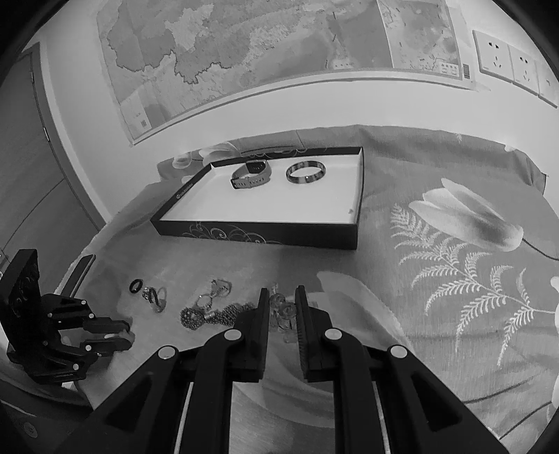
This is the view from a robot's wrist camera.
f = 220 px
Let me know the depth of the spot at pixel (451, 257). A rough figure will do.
About 152 mm

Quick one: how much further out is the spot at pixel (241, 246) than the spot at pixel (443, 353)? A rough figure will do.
About 137 mm

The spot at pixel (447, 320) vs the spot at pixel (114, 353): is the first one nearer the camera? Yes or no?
Yes

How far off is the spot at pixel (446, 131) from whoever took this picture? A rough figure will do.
About 264 mm

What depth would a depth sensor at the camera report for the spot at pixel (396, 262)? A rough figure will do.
About 170 mm

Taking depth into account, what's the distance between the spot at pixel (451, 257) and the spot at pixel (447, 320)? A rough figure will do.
About 66 mm

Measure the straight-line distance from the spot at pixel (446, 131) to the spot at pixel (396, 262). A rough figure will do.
About 312 mm

